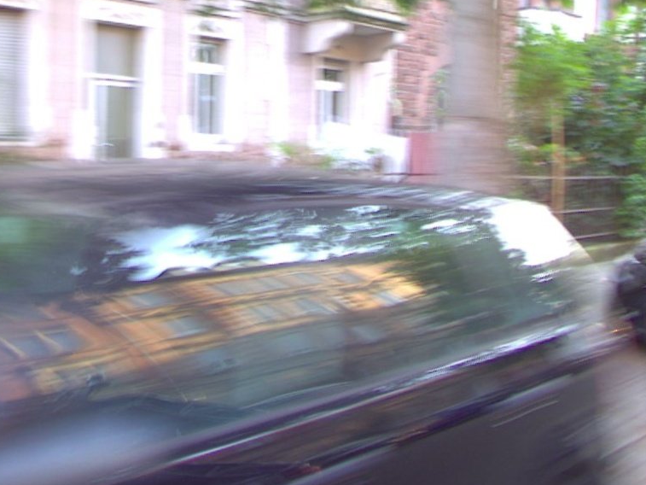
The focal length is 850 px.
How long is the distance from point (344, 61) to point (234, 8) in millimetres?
4162

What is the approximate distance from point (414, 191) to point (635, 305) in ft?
17.8

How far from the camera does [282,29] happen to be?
54.3ft

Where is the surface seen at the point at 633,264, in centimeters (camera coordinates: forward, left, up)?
(770, -243, -14)

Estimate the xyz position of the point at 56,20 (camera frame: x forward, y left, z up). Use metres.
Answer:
(12.31, 4.05, 3.26)

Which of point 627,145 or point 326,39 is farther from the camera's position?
point 326,39

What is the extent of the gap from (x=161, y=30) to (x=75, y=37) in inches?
73.5

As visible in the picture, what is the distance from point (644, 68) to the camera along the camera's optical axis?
1592cm

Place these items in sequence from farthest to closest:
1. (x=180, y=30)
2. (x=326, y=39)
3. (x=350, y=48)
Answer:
(x=350, y=48) > (x=326, y=39) > (x=180, y=30)

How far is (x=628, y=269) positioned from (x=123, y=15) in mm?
8866

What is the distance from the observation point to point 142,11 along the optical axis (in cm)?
1369

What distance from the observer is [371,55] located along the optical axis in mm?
19006

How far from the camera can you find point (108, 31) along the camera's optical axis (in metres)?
13.5

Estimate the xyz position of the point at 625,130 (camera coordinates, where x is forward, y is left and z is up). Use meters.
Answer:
(15.26, -4.77, 1.81)

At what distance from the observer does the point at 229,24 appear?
1538 cm

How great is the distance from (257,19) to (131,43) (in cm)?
290

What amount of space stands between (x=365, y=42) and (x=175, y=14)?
589cm

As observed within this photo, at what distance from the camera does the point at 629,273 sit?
24.7ft

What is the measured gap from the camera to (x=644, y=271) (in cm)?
751

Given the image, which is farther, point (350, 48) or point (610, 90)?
point (350, 48)

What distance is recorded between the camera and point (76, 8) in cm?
1258

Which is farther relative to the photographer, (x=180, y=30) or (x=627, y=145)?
(x=627, y=145)

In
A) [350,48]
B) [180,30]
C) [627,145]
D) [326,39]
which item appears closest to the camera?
[180,30]
